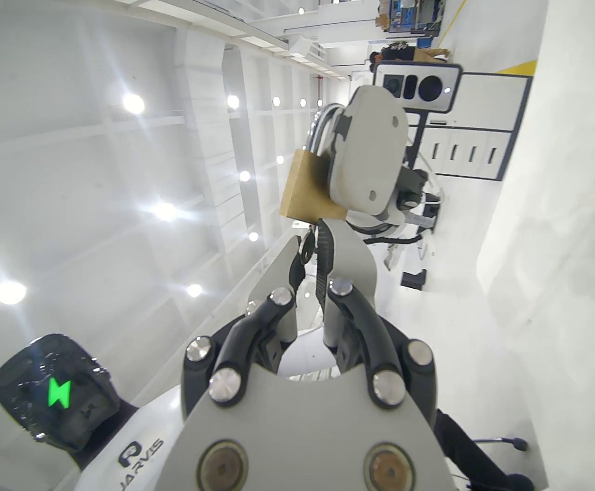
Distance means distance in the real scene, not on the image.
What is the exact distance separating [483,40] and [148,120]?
4.47 metres

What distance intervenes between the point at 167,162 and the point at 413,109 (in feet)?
13.03

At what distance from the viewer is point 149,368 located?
3602mm

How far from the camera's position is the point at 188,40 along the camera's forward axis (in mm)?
2930

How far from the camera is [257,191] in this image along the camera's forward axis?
491.6 cm

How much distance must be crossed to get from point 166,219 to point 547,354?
412.9cm

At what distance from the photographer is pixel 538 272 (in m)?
0.28

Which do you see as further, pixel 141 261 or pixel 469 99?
pixel 141 261

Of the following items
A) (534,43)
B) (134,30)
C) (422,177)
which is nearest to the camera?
(422,177)

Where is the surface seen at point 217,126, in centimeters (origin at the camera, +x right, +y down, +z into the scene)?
(-156.4, -179.1, 373.2)

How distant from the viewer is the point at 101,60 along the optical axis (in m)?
2.34

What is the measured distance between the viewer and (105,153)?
262.6cm

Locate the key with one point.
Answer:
(306, 248)

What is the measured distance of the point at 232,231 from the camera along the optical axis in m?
4.53

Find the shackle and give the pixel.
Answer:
(320, 123)

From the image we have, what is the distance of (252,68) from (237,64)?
412mm

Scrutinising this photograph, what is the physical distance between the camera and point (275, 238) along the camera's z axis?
5903 millimetres

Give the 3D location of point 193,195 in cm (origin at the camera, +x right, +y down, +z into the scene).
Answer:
(-199.6, -62.5, 378.2)

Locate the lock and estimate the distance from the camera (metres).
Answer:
(302,186), 0.109 metres

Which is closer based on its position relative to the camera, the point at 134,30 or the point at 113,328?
the point at 134,30
